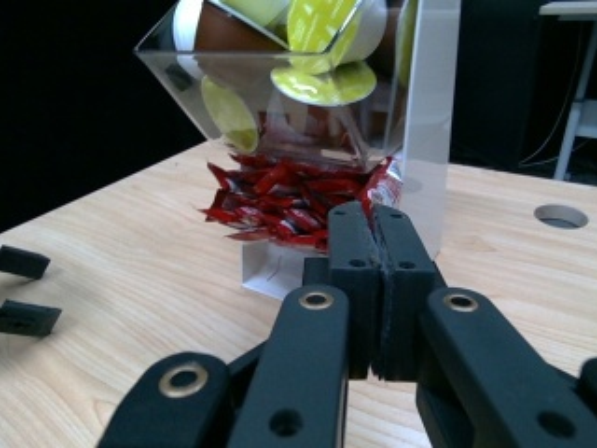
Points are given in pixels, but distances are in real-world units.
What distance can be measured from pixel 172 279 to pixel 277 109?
0.226m

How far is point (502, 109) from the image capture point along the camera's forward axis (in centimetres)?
144.1

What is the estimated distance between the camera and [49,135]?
102.4 cm

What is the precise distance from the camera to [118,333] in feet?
1.095

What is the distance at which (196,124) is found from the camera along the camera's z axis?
10.75 inches

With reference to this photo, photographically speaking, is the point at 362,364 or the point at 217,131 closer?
the point at 362,364

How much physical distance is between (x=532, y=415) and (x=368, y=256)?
43 mm

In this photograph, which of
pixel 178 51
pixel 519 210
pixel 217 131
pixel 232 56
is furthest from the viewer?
pixel 519 210

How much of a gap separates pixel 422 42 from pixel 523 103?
4.621 feet

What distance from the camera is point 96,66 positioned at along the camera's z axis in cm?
106.1

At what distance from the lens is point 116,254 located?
1.432ft

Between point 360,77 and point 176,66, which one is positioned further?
point 176,66

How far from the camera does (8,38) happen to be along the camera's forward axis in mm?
930

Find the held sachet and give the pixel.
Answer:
(385,191)

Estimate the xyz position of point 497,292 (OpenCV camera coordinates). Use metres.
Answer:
(0.160, 0.055, 0.313)

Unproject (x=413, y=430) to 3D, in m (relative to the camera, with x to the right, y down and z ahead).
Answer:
(0.066, 0.119, 0.228)

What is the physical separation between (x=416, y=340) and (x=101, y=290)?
36.9 centimetres

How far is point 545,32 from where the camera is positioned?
52.31 inches
